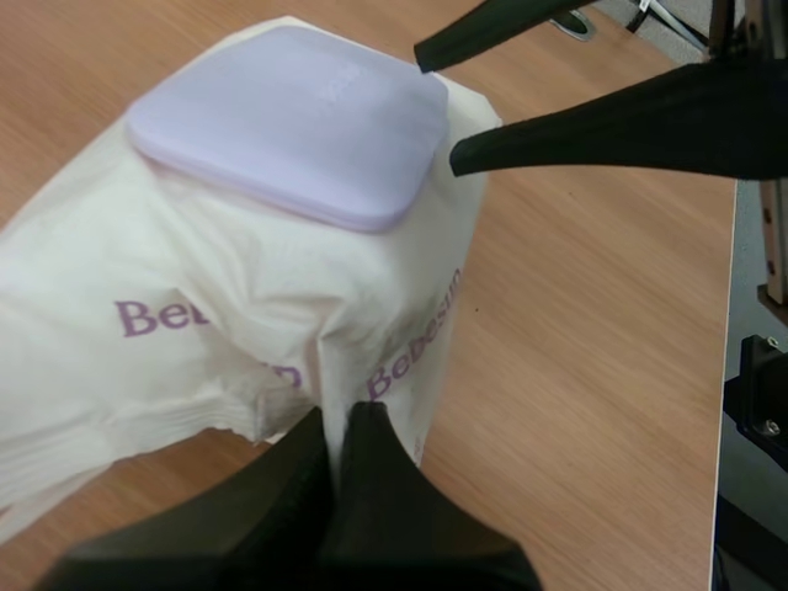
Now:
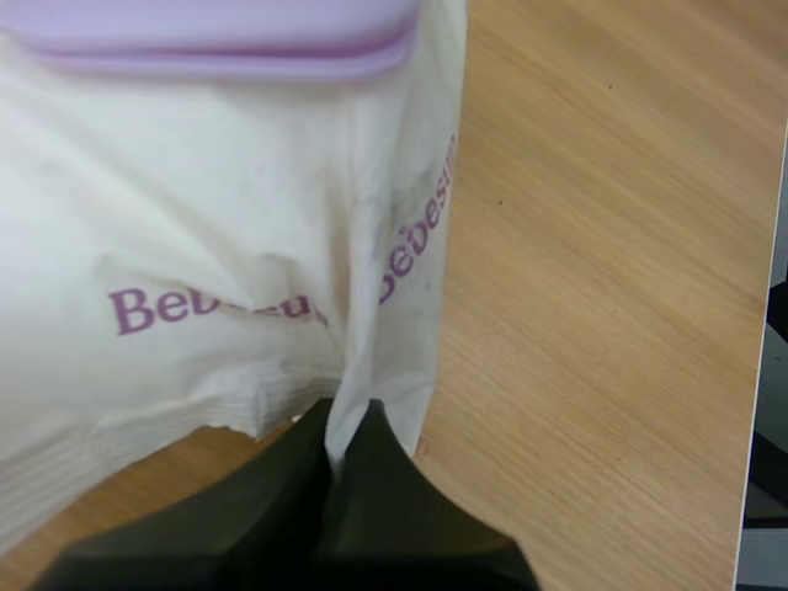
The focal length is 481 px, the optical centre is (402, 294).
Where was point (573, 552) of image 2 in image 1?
out of view
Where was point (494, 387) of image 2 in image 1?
[471, 490]
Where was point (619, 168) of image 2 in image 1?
[585, 273]
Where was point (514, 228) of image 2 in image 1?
[489, 334]
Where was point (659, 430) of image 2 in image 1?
[626, 529]
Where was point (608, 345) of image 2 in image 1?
[577, 445]
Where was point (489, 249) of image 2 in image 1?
[467, 355]
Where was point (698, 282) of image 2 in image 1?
[659, 381]
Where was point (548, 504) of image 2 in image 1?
out of view
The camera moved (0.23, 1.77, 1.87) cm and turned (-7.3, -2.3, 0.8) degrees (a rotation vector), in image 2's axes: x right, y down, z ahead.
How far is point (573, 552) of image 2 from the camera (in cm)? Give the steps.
Match in image 1: out of view, so can't triangulate
Depth by eye ≈ 14.9 cm
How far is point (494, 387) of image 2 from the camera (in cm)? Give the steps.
Match in image 1: (471, 490)
Lens distortion: small
With the camera's turn undone = (471, 490) rotated by (7.3, 2.3, -0.8) degrees = (490, 422)
Shift in y = 422 - 387 = 35 px
Pixels from centre = 422 - 294 = 128 px
Depth = (focal length × move down - pixels from centre × move ahead) / shift = (481 × 1.77 - 128 × 1.87) / 35 = (851.37 - 239.36) / 35 = 612.01 / 35 = 17.5 cm
